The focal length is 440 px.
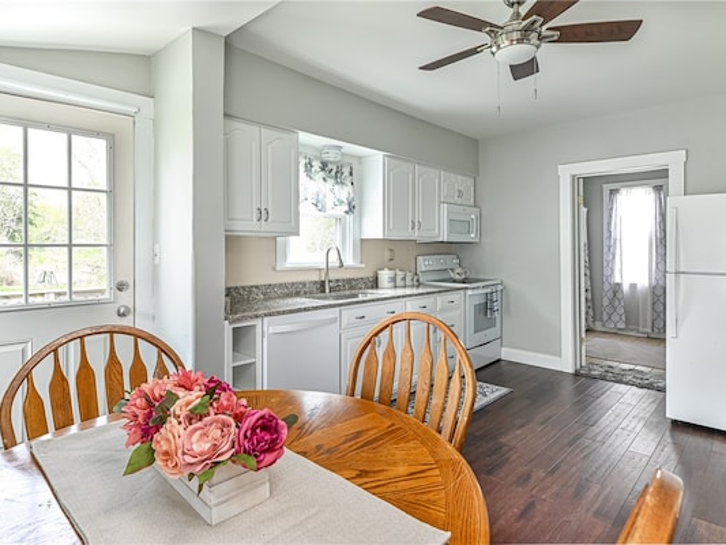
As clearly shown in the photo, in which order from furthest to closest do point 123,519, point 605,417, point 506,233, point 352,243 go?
1. point 506,233
2. point 352,243
3. point 605,417
4. point 123,519

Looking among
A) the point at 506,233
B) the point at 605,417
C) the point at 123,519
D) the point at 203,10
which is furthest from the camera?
the point at 506,233

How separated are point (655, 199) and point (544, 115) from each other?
291 cm

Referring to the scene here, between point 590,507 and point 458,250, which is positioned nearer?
point 590,507

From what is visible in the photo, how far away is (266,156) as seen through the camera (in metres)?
2.92

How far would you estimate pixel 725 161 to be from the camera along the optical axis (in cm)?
360

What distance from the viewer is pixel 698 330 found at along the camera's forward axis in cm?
305

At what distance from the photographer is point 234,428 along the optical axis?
78 centimetres

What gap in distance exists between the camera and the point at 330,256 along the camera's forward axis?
155 inches

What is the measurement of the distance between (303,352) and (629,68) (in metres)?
3.00

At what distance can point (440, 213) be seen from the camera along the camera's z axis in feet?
15.0

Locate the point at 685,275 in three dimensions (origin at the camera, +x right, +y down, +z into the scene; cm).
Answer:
(225, 2, 308)

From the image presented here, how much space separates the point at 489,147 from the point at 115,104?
386cm

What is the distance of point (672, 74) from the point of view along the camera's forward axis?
319cm

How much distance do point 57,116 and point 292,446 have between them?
2178 mm

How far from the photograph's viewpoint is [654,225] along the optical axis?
5.94 m

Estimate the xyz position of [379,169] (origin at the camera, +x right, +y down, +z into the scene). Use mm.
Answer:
(146, -922, 3946)

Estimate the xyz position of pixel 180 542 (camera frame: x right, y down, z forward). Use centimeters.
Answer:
(-31, 46, 75)

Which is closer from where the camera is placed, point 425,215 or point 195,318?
point 195,318

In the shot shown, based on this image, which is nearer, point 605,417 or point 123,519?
point 123,519

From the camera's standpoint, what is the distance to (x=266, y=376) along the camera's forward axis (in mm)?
2708

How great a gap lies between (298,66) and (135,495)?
281cm

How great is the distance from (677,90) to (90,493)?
4476 millimetres
